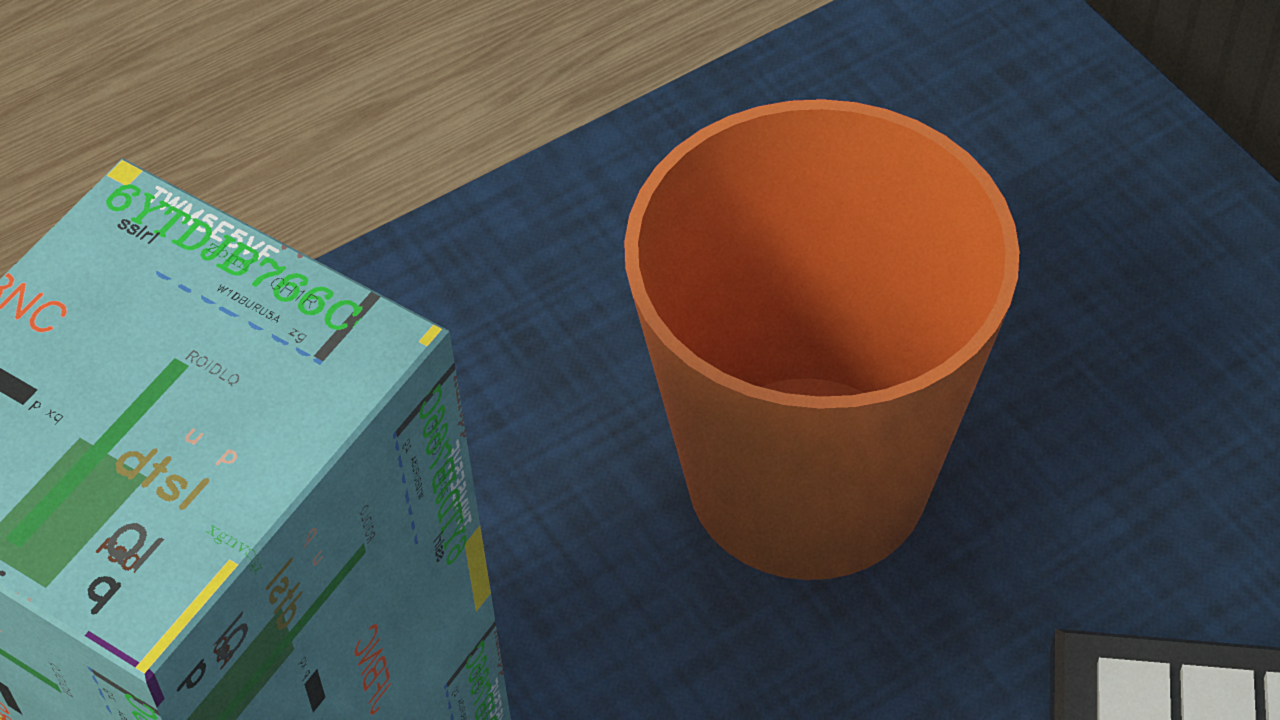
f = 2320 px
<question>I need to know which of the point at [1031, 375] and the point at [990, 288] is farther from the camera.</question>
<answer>the point at [1031, 375]</answer>
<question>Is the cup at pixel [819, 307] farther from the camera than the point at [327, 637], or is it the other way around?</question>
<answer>the cup at pixel [819, 307]</answer>
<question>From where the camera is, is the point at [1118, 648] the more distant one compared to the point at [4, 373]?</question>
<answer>yes</answer>
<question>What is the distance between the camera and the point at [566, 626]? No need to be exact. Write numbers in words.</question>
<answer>five hundred sixty-two millimetres</answer>
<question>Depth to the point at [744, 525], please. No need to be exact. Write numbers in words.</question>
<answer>five hundred fifty millimetres</answer>
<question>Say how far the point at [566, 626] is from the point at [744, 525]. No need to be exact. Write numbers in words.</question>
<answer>fifty-one millimetres</answer>
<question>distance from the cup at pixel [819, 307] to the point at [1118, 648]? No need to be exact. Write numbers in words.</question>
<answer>one hundred twelve millimetres</answer>
